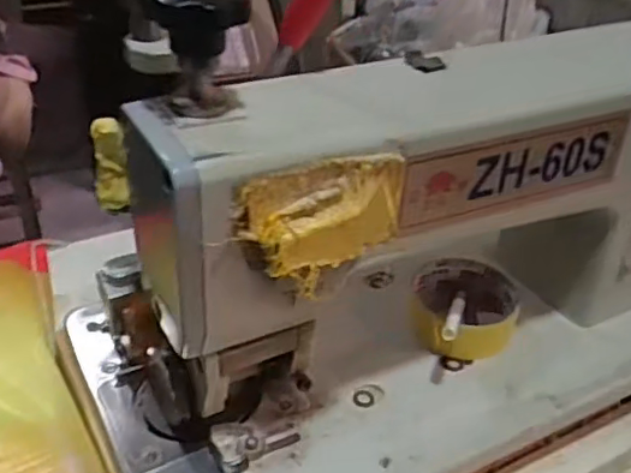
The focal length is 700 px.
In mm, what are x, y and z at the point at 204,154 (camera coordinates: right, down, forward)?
(-49, -36, 312)

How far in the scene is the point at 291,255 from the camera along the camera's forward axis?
33.5cm

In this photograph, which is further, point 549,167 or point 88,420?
point 88,420

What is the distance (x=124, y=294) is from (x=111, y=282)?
11 mm

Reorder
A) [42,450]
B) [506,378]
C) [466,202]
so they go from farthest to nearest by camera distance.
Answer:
1. [506,378]
2. [42,450]
3. [466,202]

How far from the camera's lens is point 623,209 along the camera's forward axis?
0.483 m

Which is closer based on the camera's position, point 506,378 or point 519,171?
point 519,171

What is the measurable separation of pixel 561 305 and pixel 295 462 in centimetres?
24.6

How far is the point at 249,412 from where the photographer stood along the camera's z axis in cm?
45.1

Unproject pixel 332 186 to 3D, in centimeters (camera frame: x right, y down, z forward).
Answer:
(0.8, -2.4, 33.7)

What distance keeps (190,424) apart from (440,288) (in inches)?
9.20

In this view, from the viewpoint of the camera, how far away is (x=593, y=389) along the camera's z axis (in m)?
0.485

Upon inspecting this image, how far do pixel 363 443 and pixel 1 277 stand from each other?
34.3 cm

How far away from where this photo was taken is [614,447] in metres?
0.515

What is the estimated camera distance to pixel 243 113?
34.7 cm

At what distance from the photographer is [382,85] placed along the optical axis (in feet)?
1.290

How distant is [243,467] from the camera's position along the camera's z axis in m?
0.412

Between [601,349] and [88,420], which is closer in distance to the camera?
[88,420]

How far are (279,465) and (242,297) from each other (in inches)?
4.89

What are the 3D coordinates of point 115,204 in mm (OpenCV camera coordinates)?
(-115, -18, 407)

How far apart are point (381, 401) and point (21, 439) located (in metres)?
0.231

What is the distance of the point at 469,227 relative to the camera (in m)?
0.416

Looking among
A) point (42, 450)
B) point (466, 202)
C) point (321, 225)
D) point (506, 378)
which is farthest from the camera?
point (506, 378)
